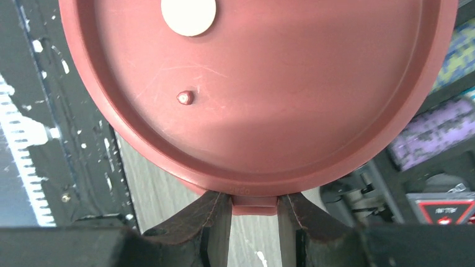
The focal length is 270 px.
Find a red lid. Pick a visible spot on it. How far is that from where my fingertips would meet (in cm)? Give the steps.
Where the fingertips would meet: at (254, 182), depth: about 14.9 cm
Red lid: at (302, 75), depth: about 11.4 cm
Forward = object depth - fingertip depth = 11.4 - 14.9 = -3.5 cm
Right of the fingertips: about 2.1 cm
Down from the fingertips: about -5.0 cm
Straight-line distance = sqrt(forward^2 + right^2 + down^2) = sqrt((-3.5)^2 + 2.1^2 + (-5.0)^2) = 6.5 cm
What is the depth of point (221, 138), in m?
0.118
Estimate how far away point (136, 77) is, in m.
0.113
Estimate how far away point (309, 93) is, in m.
0.115
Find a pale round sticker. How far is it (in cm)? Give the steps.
Pixel: (188, 13)
Edges: (163, 17), (214, 17)
Span in the image = 214 - 163 = 51 px
Real span: about 2.1 cm
Distance from the camera = focal length * real span / span in the image = 270 * 2.1 / 51 = 11.1 cm
